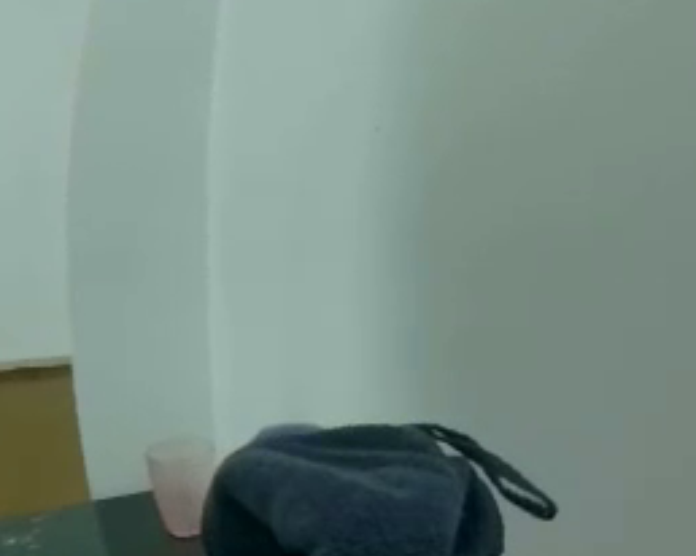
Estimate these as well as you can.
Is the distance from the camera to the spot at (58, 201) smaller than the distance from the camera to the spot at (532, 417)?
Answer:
no
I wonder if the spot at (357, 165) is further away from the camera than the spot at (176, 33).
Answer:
no
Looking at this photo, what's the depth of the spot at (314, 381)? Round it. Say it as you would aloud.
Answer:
thirty-two centimetres
